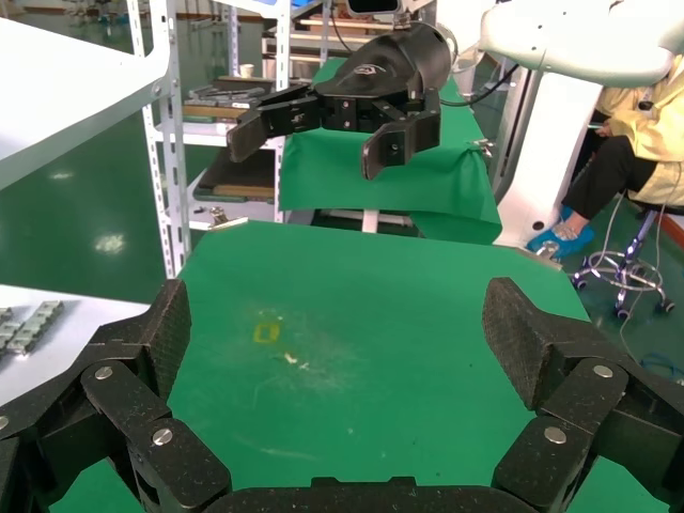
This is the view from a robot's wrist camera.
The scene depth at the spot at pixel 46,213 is 2258 mm.
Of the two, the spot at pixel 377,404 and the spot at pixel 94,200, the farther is the spot at pixel 94,200.
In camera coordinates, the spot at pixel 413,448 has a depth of 472 mm.
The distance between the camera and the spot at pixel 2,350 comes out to 641 mm.
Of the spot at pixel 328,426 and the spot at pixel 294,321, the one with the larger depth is the spot at pixel 294,321.
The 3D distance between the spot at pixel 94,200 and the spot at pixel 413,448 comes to 2462 mm.
